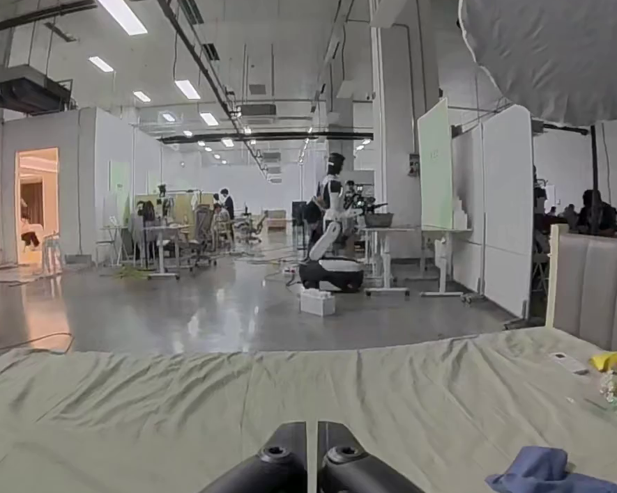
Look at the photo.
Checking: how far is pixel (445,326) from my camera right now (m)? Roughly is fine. 3.0m.
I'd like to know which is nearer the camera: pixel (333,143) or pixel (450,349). Pixel (450,349).
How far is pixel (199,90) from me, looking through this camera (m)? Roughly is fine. 7.7m.
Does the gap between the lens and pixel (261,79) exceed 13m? No.
